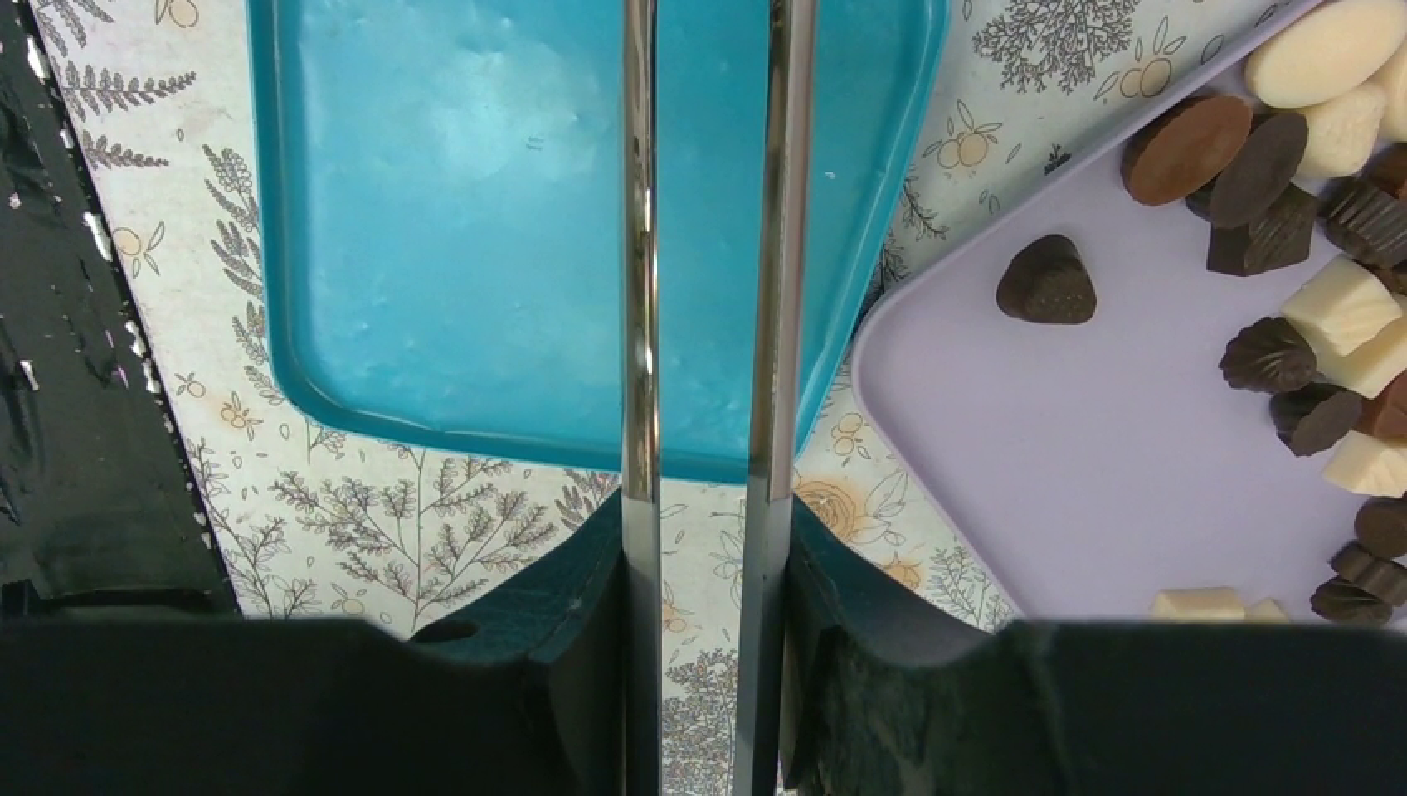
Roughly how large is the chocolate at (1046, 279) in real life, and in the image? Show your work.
Actual size: about 2.9 cm
Opposite edges: (1046, 237), (1046, 322)
Size in pixels = 322 - 237 = 85 px
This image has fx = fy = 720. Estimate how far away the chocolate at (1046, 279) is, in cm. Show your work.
Depth = focal length * actual size / size in pixels = 720 * 2.9 / 85 = 24.6 cm
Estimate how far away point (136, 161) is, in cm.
21.0
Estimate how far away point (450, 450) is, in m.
0.255
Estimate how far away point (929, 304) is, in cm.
25.1
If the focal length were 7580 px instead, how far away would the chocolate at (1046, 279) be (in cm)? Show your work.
Depth = focal length * actual size / size in pixels = 7580 * 2.9 / 85 = 258.6 cm
